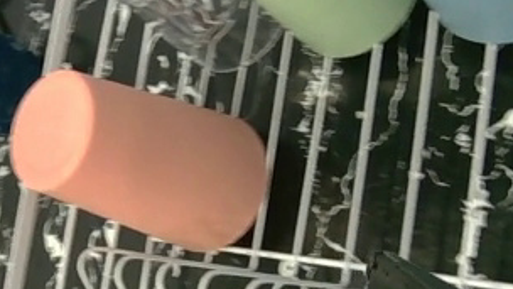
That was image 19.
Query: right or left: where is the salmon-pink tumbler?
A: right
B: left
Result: B
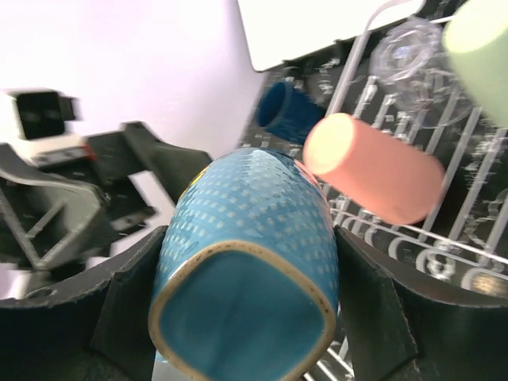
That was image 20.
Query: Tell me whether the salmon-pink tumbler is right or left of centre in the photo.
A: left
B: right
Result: B
